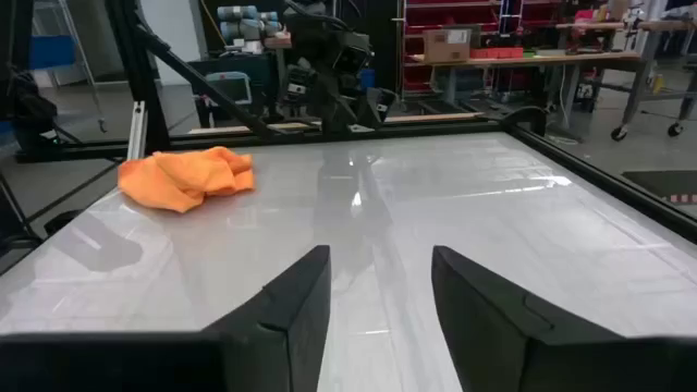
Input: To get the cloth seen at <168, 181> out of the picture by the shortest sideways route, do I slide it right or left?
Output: Left.
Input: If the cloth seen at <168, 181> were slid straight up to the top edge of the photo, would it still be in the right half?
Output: No.
